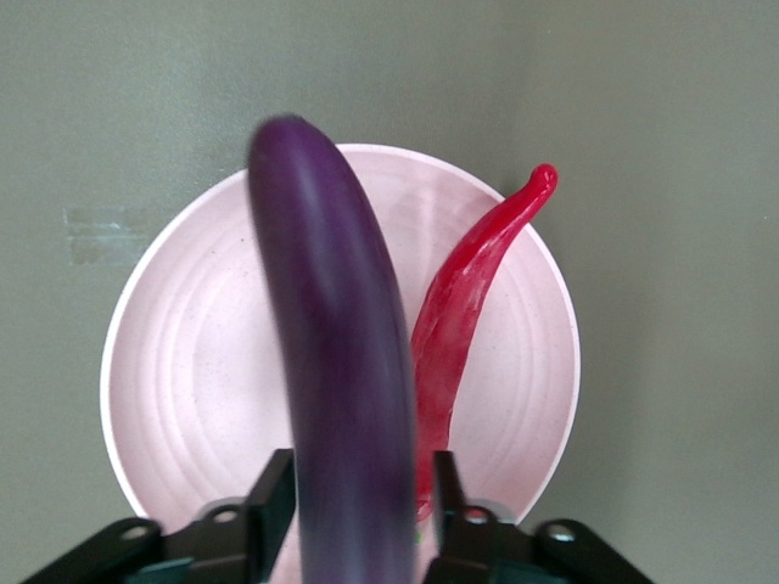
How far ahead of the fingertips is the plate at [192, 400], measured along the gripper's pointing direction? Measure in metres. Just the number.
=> 0.037
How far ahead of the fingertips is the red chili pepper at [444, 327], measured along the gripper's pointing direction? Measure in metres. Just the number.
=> 0.043
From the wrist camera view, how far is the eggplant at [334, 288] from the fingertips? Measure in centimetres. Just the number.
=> 7.4
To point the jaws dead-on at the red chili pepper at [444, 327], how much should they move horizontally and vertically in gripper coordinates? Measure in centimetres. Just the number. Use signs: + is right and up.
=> (3.2, 4.6)
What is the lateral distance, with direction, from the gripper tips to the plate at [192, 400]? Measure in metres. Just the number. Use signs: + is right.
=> -0.075
